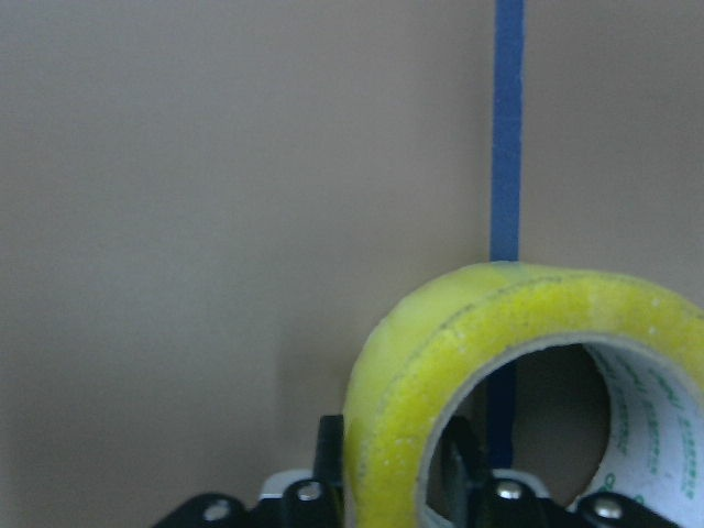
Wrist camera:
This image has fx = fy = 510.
Operator: Distance from the point at (358,231) to the point at (350,301)? (Unit: metres) No need to be exact.
Robot: 0.02
Operator: How far into the scene is the point at (350,301), counting from the camera? (Unit: metres) No need to be exact.
Robot: 0.17
Operator: How far away does the point at (308,448) sit from the point where this was shot? (Unit: metres) No need to be exact.
Robot: 0.17
Operator: Say the depth of the point at (358,231). (Unit: metres) No need to be exact.
Robot: 0.17
Operator: From the camera, how far is the point at (527,64)? (Unit: metres) No need to be exact.
Robot: 0.17
Operator: In three-dimensional space, how far apart are the point at (319,351) and the point at (308,448)? (Unit: metres) No need to be exact.
Robot: 0.03
